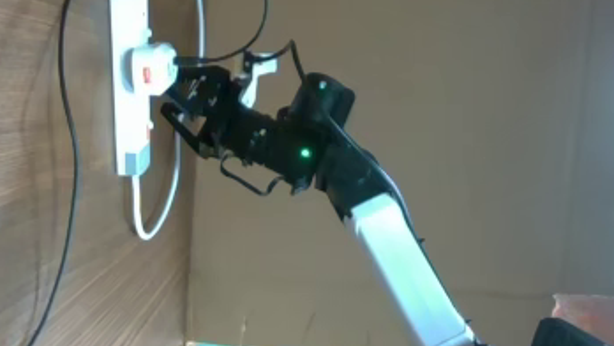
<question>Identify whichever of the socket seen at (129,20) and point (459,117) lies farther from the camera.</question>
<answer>point (459,117)</answer>
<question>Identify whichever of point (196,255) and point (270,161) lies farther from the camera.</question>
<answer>point (196,255)</answer>
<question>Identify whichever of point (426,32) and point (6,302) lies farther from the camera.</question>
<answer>point (426,32)</answer>
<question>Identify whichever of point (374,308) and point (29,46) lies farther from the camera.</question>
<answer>point (374,308)</answer>
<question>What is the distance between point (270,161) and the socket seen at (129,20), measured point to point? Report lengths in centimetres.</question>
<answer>roughly 21.7 centimetres</answer>
